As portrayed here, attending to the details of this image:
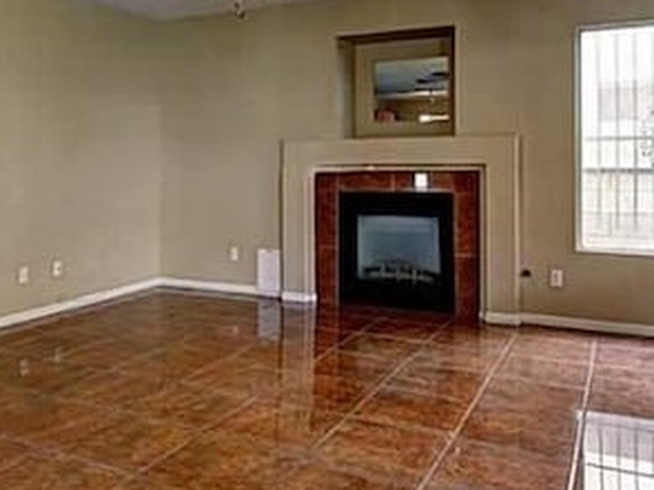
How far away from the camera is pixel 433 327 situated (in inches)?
215

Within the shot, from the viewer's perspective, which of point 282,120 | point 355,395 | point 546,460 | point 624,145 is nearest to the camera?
point 546,460

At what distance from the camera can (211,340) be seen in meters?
4.93

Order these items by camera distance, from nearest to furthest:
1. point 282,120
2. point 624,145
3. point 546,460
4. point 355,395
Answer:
point 546,460 < point 355,395 < point 624,145 < point 282,120

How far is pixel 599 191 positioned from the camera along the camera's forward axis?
5.43 m

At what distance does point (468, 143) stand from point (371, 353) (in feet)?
6.30

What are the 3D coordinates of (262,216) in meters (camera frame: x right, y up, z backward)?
(-0.60, 0.27, -6.48)

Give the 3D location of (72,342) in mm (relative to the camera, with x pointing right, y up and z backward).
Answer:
(-1740, -657, -4800)

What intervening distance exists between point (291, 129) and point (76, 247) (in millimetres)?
2115

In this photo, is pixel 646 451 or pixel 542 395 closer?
pixel 646 451

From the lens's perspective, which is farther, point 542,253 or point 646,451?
point 542,253

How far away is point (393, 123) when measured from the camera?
6.19 m

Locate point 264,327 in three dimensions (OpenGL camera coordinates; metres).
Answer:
(-0.48, -0.60, -5.38)

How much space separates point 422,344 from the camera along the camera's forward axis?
494 centimetres

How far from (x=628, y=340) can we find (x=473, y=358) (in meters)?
1.23

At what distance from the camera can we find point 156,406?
3616 millimetres

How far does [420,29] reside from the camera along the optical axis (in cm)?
577

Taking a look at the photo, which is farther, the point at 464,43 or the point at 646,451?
the point at 464,43

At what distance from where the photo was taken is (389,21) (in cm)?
580

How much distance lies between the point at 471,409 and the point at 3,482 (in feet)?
7.15

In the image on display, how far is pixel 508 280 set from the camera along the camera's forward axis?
18.4 ft

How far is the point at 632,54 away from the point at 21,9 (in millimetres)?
4515

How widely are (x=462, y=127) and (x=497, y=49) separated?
64cm
